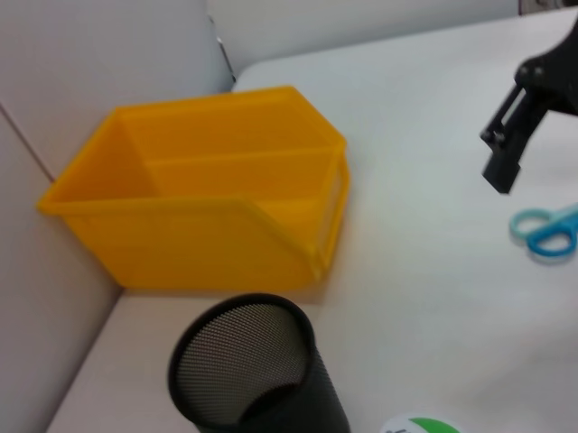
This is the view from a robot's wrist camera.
[request] How far from pixel [73, 253] is pixel [417, 198] in centimetres?
[reply] 30.3
[request] How far from pixel [421, 176] is pixel [224, 115] in centimetres?
[reply] 18.9
[request] How far from pixel [165, 267] is pixel [156, 245] in centimetres?
[reply] 3.0
[request] From where this photo was taken, how far away is pixel [156, 245] in centimetres?
[reply] 44.3
[request] What's the distance to pixel [165, 267] from the camera position in centimetres?
[reply] 46.5
[request] Pixel [417, 198]: more than 62 cm from the lens or not? Yes or no?
[reply] No.
